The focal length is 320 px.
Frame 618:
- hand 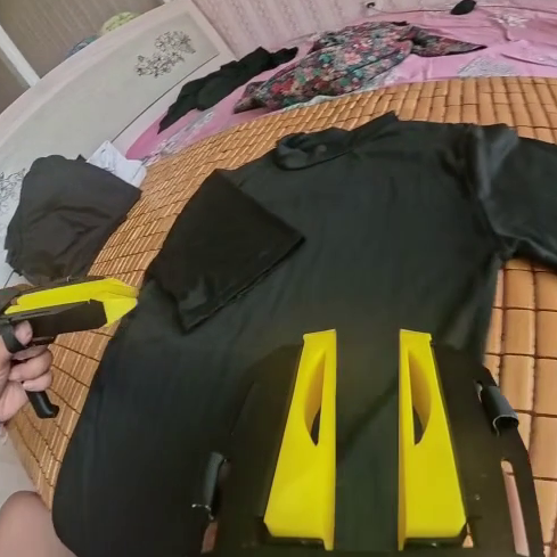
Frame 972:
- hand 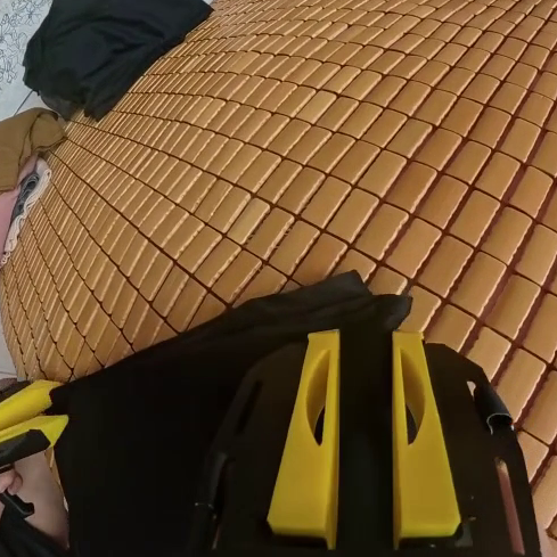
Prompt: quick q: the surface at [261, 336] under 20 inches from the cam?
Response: Yep.

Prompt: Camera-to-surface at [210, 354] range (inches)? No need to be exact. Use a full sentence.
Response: Seen from the camera, the surface at [210, 354] lies at a depth of 8 inches.

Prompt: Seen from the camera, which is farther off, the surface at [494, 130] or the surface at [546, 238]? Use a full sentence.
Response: Out of the surface at [494, 130] and the surface at [546, 238], the one further from the camera is the surface at [494, 130].

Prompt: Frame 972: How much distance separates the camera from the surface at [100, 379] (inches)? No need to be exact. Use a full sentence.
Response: The distance between the camera and the surface at [100, 379] comes out to 10 inches.

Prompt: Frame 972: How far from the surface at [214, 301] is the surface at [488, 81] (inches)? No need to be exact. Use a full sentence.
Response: The segment joining the surface at [488, 81] and the surface at [214, 301] has a length of 11 inches.

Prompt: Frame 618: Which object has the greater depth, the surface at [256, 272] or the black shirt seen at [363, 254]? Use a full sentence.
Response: Checking the surface at [256, 272] against the black shirt seen at [363, 254], the farther from the camera turns out to be the surface at [256, 272].

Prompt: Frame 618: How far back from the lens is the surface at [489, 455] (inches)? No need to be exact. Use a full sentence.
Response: From the lens, the surface at [489, 455] is about 2 inches away.

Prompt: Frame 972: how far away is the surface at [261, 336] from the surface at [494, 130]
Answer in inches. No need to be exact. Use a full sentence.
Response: The estimated distance from the surface at [261, 336] to the surface at [494, 130] is 9 inches.

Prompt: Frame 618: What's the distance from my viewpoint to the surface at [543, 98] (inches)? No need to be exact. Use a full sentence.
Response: The camera sees the surface at [543, 98] at a depth of 12 inches.

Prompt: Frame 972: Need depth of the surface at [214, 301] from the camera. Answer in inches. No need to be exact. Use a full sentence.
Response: From where the picture was taken, the surface at [214, 301] is about 9 inches away.

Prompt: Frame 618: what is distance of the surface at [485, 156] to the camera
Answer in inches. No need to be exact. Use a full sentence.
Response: The camera sees the surface at [485, 156] at a depth of 11 inches.

